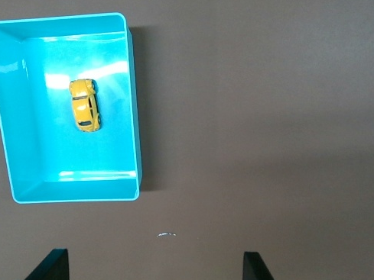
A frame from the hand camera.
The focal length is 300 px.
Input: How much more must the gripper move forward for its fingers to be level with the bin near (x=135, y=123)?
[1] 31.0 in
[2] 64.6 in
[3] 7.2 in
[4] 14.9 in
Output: 4
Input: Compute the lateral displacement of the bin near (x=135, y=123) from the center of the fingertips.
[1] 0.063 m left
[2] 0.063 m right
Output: 1
